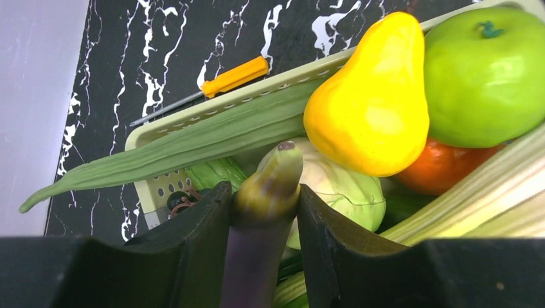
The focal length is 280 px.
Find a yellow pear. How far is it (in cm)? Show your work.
Location: (369, 102)
Endpoints: (334, 161), (424, 57)
Span in the image = sqrt((424 - 334)**2 + (161 - 57)**2) = 138 px
Physical span ~ 7.3 cm
Depth = focal length * physical span / span in the image = 280 * 7.3 / 138 = 14.8 cm
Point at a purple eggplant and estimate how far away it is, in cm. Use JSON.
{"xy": [257, 256], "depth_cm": 13.5}
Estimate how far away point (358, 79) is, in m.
0.14
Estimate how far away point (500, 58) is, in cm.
13.7
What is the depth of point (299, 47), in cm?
26.8
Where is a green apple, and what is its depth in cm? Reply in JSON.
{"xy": [488, 77], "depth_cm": 13.9}
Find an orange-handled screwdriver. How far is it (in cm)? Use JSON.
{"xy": [225, 80], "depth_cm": 26.9}
